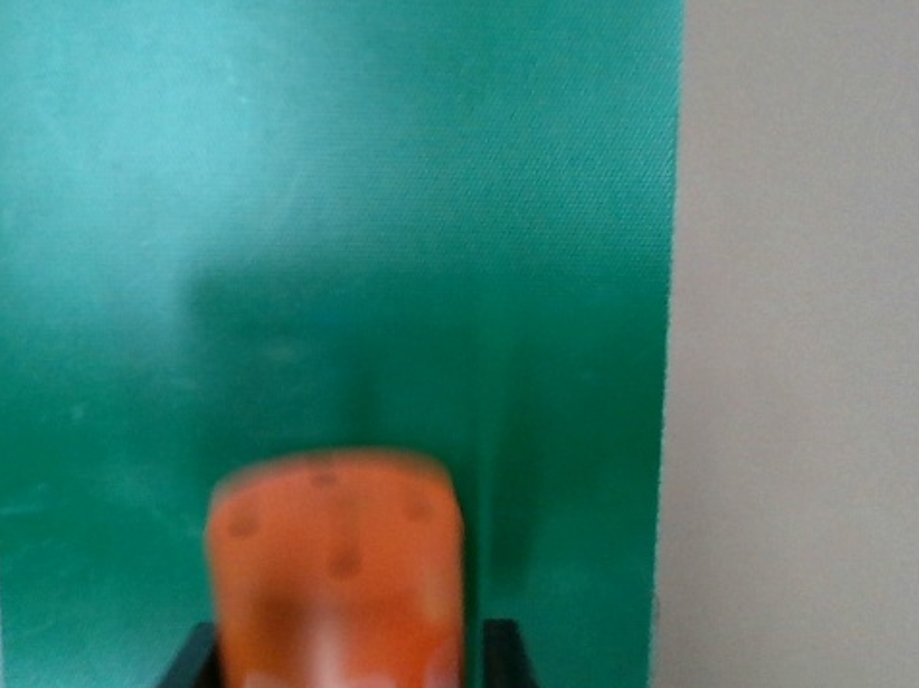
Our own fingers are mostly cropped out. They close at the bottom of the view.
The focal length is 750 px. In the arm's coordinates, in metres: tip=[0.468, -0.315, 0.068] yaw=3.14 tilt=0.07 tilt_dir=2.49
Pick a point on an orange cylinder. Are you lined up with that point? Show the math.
Orange cylinder: at (338, 636)
Going straight down, the gripper lands at: (358, 658)
Error right in the image ≈ -0.002 m
Error up in the image ≈ 0.025 m
Image right, in the arm's axes = (cos(yaw), sin(yaw)) = (cos(3.14), sin(3.14)) = (-1.000, 0.002)
Image up, in the arm's axes = (-sin(yaw), cos(yaw)) = (-0.002, -1.000)
Move = error right * image right + error up * image up = -0.002 * (-1.000, 0.002) + 0.025 * (-0.002, -1.000) = (0.002, -0.025) m
New position = tip + move = (0.468, -0.315) + (0.002, -0.025) = (0.470, -0.340) m
Length of the move = sqrt(0.002^2 + (-0.025)^2) = 0.025 m
Lined up (within 0.02 m)? 0.025 >= 0.02, so no
